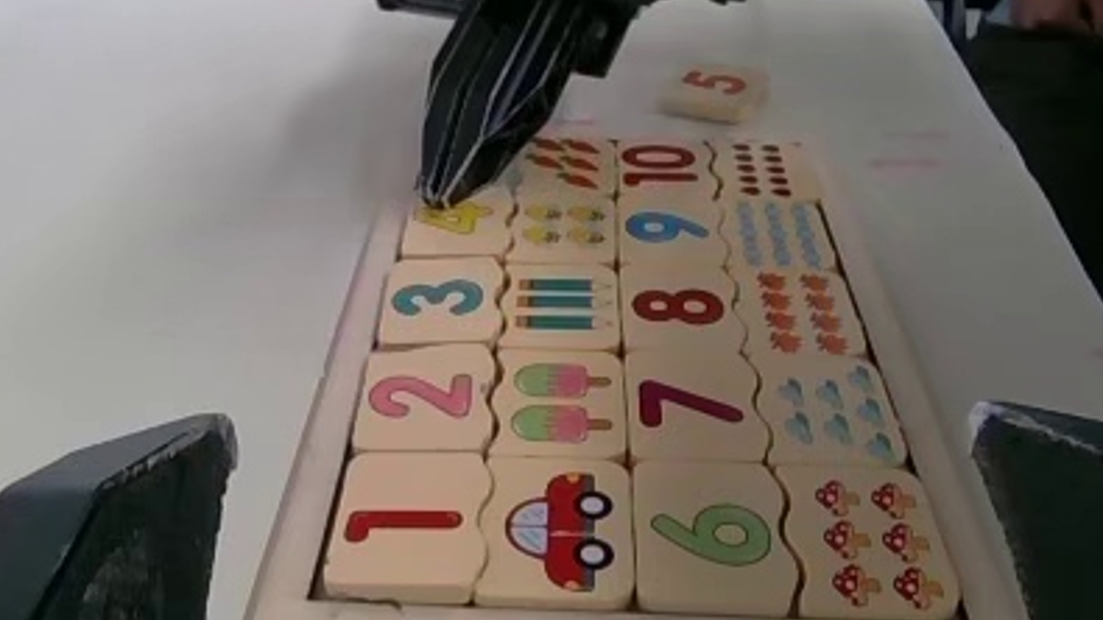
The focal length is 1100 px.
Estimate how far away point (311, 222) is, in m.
0.30
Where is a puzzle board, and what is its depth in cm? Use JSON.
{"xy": [624, 428], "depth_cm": 22.6}
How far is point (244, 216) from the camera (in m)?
0.30
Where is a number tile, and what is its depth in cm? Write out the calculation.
Location: (710, 548)
Endpoints: (635, 540), (783, 540)
Apparent size = 783 - 635 = 148 px
True size ~ 2.7 cm
Distance = focal length * true size / apparent size = 1100 * 2.7 / 148 = 20.1 cm
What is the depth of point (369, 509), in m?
0.21
